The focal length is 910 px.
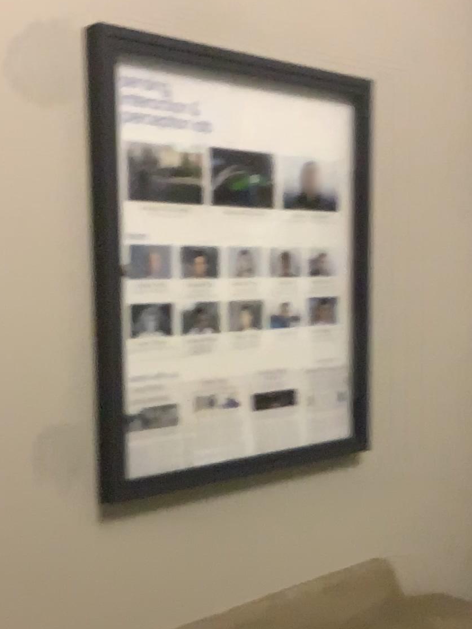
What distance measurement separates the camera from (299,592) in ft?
8.72

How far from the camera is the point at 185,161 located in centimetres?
236

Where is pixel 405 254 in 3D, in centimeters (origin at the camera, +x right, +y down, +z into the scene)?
(56, -20, 300)

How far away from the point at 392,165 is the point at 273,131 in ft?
1.78

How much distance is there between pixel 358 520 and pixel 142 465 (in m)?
0.90

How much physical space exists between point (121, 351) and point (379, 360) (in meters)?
1.01

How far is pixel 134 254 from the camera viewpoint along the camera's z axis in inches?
89.4

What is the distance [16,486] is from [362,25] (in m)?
1.73

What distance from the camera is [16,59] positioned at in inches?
80.4

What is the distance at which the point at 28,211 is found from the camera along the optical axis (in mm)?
2075

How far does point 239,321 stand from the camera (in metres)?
2.50

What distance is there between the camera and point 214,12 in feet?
7.98

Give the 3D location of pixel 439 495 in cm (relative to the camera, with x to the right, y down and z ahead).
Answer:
(71, 64, 317)

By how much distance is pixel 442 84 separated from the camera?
3.11m

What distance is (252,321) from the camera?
2535 mm

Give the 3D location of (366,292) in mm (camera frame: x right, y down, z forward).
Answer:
(411, -70, 2862)
